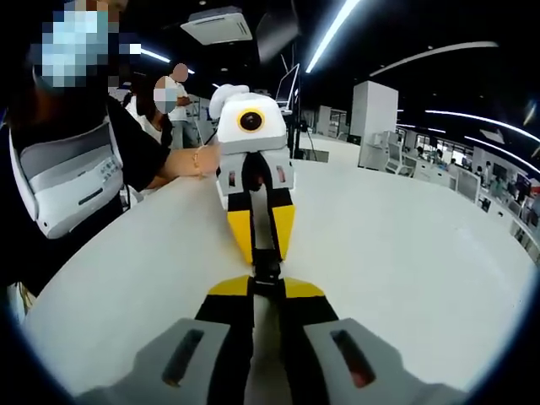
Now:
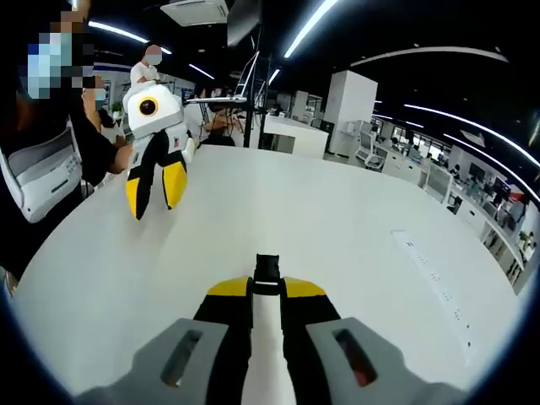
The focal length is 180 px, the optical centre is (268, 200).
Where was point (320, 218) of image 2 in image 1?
[405, 224]
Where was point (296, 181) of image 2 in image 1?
[367, 192]
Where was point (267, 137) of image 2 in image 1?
[299, 153]
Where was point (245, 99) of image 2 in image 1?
[290, 111]
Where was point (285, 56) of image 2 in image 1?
[307, 70]
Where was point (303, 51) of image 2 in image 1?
[324, 64]
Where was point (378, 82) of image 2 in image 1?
[398, 90]
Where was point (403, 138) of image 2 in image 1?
[427, 146]
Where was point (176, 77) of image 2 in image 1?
[200, 97]
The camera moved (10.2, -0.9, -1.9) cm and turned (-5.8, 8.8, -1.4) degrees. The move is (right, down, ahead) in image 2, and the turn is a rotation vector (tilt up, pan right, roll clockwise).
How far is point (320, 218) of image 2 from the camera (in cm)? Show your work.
Match in image 1: (405, 224)
Lens distortion: too large to triangulate
Estimated depth ~ 28.2 cm
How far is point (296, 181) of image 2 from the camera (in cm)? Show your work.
Match in image 1: (367, 192)
Lens distortion: too large to triangulate
Estimated depth ~ 40.5 cm
